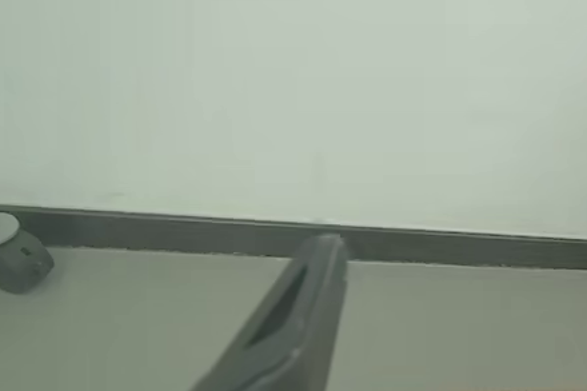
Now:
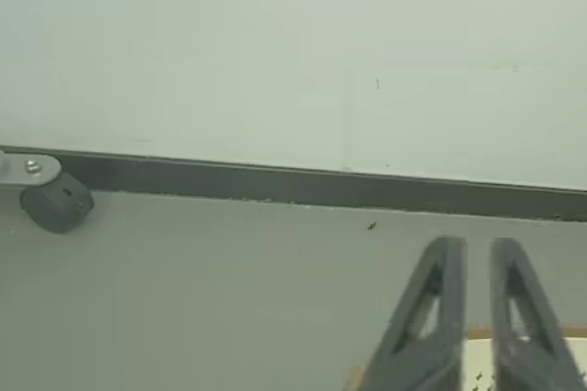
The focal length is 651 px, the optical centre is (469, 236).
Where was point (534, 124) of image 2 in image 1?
[508, 175]
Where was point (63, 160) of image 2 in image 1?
[21, 217]
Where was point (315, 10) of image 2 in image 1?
[283, 65]
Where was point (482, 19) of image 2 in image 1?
[454, 73]
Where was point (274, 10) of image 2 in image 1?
[240, 65]
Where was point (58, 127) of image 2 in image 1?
[16, 183]
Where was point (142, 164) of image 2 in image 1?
[104, 219]
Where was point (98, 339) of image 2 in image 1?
out of view
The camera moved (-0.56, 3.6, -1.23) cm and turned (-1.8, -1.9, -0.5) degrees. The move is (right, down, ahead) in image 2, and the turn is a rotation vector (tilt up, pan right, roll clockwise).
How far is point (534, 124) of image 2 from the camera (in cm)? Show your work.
Same point in image 1: (508, 175)
Lens distortion: small
Corrected for the turn = (508, 175) rotated by (1.8, 1.9, 0.5) degrees = (531, 155)
Parallax in y = 155 - 124 = 31 px
Pixels from centre = 155 - 236 = -81 px
Depth = (focal length × move down - pixels from centre × move ahead) / parallax = (651 × 3.6 - (-81) × (-1.23)) / 31 = (2343.6 - 99.63) / 31 = 2243.97 / 31 = 72.4 cm
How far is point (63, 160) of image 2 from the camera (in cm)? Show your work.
Same point in image 1: (21, 217)
Lens distortion: too large to triangulate
Estimated depth ≈ 68.7 cm
